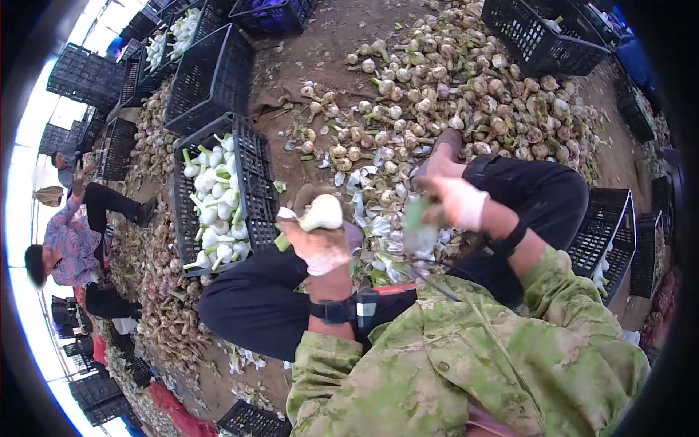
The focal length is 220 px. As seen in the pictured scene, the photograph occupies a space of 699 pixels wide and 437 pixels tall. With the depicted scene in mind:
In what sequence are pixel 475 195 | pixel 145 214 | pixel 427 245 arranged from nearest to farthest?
pixel 475 195, pixel 427 245, pixel 145 214

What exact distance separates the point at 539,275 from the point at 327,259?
32.4 centimetres

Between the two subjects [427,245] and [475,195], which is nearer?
[475,195]

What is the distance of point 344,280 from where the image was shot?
32.6 centimetres

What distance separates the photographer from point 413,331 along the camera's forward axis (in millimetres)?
266

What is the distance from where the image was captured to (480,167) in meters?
0.446

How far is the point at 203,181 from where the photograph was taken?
0.553 meters

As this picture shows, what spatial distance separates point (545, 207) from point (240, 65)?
1134mm

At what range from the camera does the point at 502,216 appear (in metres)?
0.269

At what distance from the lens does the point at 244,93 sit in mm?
751

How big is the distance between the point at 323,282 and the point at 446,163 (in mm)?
437

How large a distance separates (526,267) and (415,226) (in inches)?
8.24

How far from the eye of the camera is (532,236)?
0.811 ft

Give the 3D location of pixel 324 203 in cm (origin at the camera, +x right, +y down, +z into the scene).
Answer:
(-3.3, -2.4, 32.9)

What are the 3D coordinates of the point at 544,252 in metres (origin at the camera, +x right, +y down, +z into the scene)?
(0.294, 0.049, 0.232)

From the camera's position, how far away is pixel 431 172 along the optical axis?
57.6 cm

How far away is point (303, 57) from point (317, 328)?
98.0 centimetres

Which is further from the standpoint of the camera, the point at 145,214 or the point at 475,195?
the point at 145,214

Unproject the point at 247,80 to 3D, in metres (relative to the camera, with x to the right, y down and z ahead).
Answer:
(-0.434, -0.604, 0.765)

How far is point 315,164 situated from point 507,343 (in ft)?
2.301

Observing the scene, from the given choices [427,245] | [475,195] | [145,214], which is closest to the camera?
[475,195]

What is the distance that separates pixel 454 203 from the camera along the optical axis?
1.004ft
